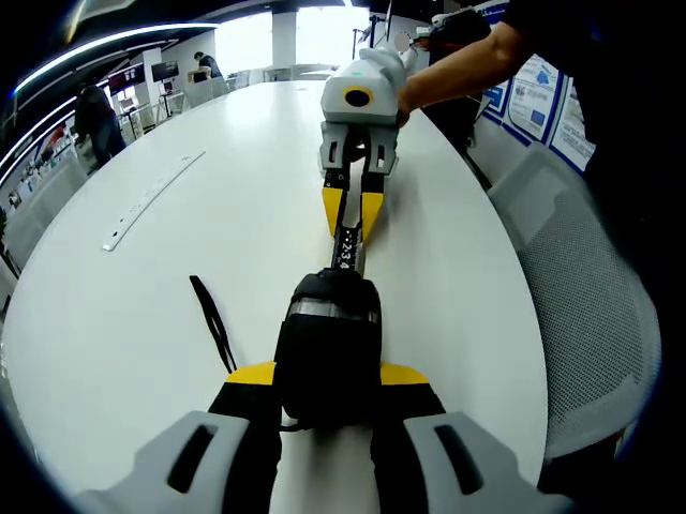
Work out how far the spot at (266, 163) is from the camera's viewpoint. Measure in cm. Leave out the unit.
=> 36
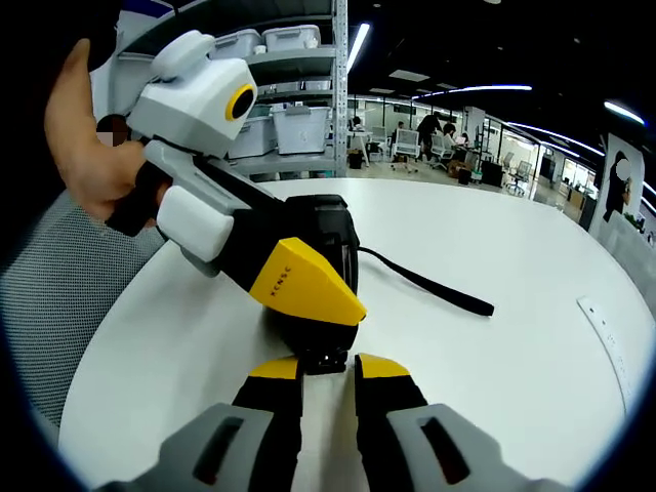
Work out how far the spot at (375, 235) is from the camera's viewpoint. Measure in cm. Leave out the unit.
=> 26
